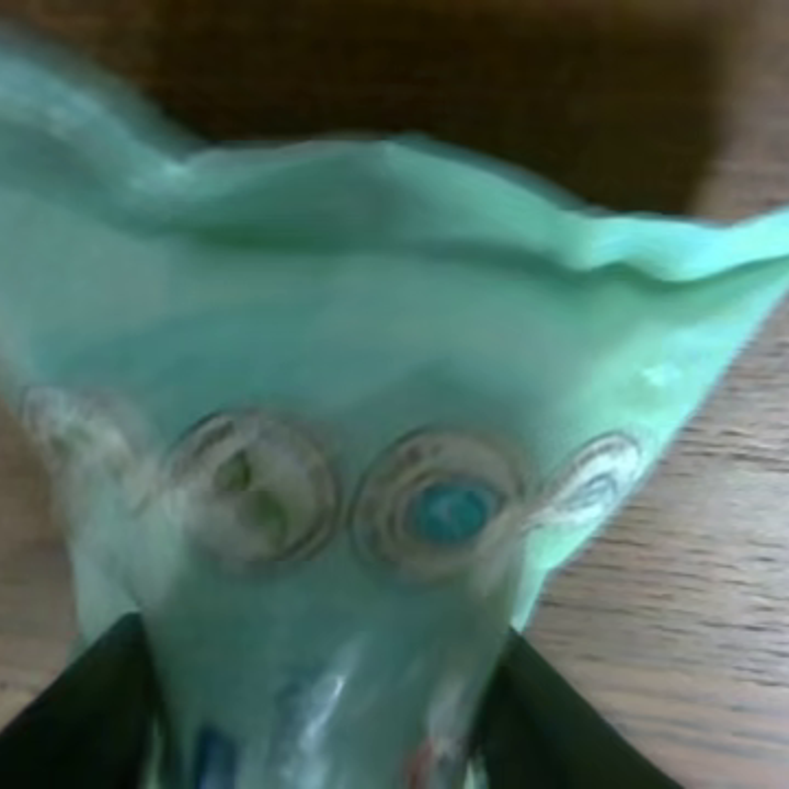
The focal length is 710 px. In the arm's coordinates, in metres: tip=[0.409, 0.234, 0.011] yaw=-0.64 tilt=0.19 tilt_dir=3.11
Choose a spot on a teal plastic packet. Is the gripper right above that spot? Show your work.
Teal plastic packet: at (351, 362)
Going straight down, the gripper lands at: (323, 558)
Gap right in the image ≈ 0.005 m
Gap up in the image ≈ 0.046 m
Image right, in the arm's axes = (cos(yaw), sin(yaw)) = (cos(-0.64), sin(-0.64)) = (0.802, -0.597)
Image up, in the arm's axes = (-sin(yaw), cos(yaw)) = (0.597, 0.802)
Move = gap right · image right + gap up · image up = 0.005 · (0.802, -0.597) + 0.046 · (0.597, 0.802) = (0.031, 0.034) m
Goal = tip + move = (0.409, 0.234) + (0.031, 0.034) = (0.440, 0.268) m
Distance to move = √(0.031² + 0.034²) = 0.046 m
Lined up (within 0.02 m)? 0.046 ≥ 0.02, so no
